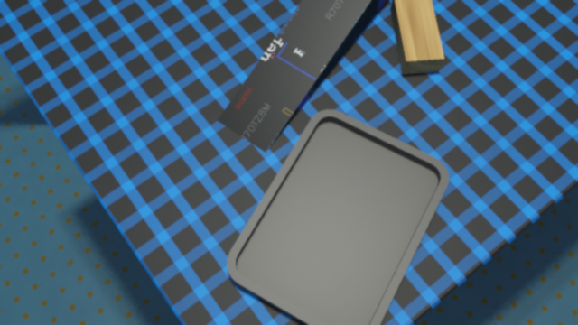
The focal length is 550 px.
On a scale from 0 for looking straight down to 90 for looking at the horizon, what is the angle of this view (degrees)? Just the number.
22

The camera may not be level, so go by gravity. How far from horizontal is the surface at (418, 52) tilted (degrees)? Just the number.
0

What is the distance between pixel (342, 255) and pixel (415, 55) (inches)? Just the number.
6.5

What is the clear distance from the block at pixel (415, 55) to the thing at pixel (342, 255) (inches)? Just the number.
2.3

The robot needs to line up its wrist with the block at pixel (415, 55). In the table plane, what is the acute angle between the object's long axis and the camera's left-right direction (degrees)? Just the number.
86

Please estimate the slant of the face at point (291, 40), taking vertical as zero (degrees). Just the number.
77

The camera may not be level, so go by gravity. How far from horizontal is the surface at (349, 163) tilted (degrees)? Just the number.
0

